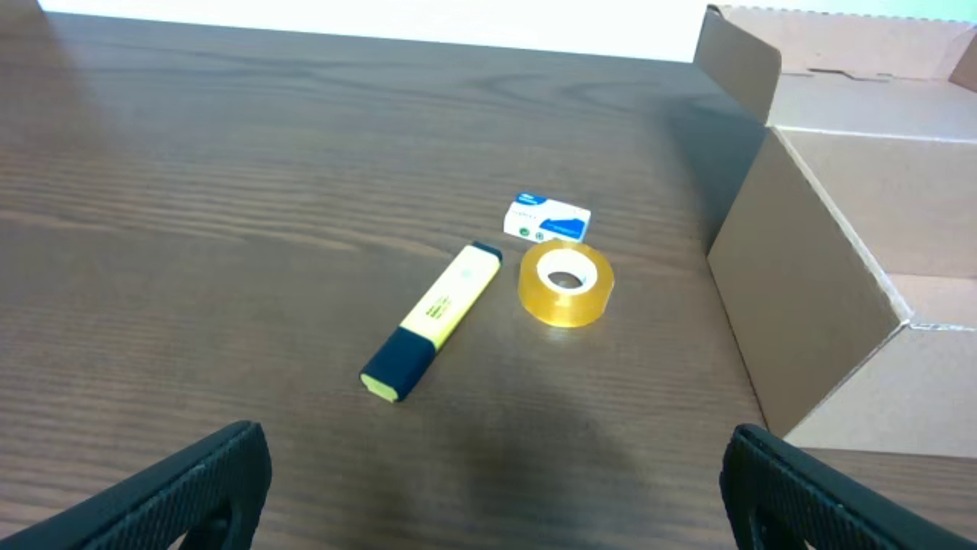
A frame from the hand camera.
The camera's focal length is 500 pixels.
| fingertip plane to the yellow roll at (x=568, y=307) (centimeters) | 17.3 |
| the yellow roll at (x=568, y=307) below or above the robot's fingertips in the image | above |
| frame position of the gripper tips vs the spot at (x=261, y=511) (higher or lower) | higher |
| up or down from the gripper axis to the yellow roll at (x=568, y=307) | down |
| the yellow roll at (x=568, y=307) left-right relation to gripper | right |
